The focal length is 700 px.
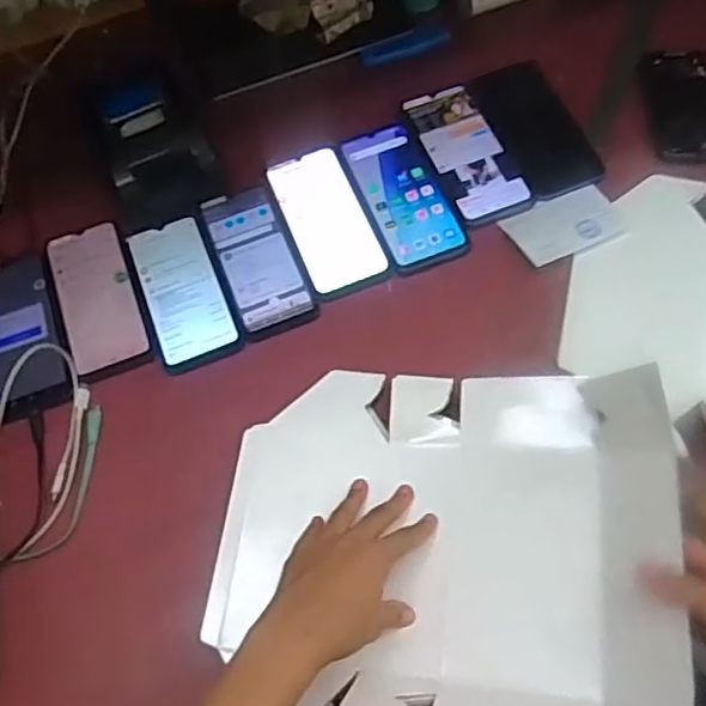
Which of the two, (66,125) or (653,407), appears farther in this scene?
(66,125)

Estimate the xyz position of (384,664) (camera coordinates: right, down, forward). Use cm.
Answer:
(2.4, 23.1, 51.9)

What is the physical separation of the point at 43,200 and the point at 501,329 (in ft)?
1.56

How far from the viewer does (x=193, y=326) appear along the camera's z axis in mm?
650

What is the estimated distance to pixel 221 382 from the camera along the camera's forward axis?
631mm

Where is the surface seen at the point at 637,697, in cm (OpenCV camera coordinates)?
(17.8, 21.5, 43.8)

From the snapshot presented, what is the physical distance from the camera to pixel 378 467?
0.58 m

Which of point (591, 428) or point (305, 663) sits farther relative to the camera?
point (591, 428)

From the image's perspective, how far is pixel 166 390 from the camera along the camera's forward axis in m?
0.63

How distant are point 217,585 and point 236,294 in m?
0.26

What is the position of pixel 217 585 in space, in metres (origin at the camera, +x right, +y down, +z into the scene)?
(-0.104, 0.179, 0.538)

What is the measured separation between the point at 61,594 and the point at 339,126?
0.57m

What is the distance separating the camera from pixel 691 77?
73.9 cm

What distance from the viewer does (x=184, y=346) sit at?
0.64 meters

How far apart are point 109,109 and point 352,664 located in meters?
0.54

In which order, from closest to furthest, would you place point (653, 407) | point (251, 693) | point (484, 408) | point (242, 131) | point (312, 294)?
point (251, 693) < point (653, 407) < point (484, 408) < point (312, 294) < point (242, 131)

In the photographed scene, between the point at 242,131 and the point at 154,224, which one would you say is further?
the point at 242,131

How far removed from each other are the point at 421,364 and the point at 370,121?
33.6cm

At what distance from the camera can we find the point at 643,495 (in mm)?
491

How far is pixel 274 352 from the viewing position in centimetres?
64.1

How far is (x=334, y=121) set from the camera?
0.81 m

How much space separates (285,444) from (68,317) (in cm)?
25.0

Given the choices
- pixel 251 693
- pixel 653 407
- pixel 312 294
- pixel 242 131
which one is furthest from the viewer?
pixel 242 131
